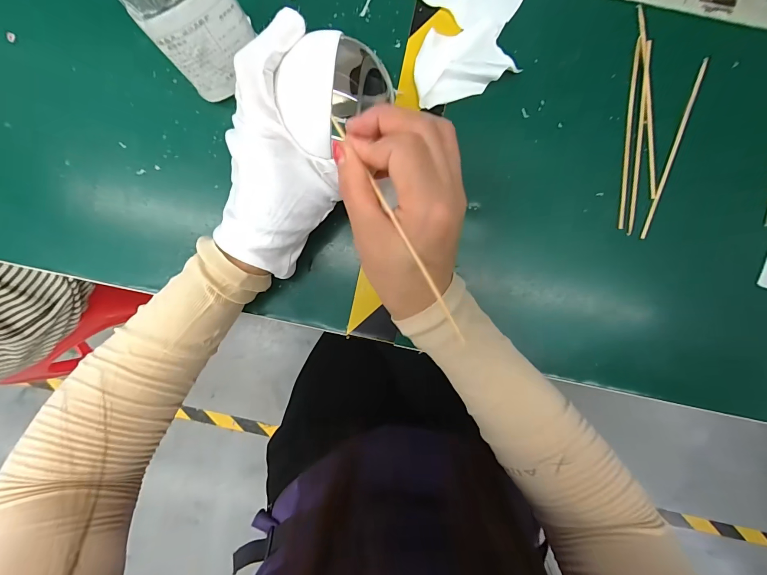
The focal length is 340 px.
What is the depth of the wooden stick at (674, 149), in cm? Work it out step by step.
Edge pixels: (708, 57), (640, 239)
True span: about 15.1 cm
Span in the image = sqrt((708 - 640)^2 + (239 - 57)^2) = 194 px
Distance = focal length * true span / span in the image = 340 * 15.1 / 194 = 26.5 cm
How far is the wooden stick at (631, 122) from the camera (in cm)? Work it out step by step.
Edge pixels: (637, 39), (620, 230)
True span: about 14.9 cm
Span in the image = sqrt((637 - 620)^2 + (230 - 39)^2) = 192 px
Distance = focal length * true span / span in the image = 340 * 14.9 / 192 = 26.4 cm
